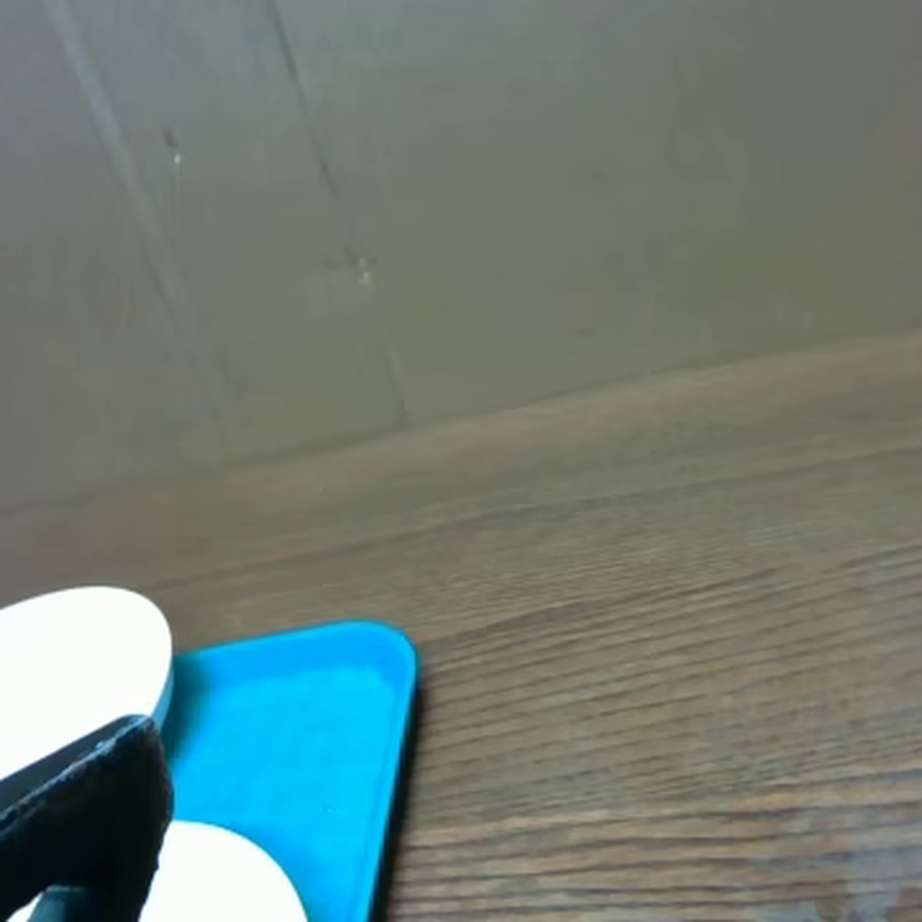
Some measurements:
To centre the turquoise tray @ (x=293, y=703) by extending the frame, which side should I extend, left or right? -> Left
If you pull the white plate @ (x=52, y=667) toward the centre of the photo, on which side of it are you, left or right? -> Right
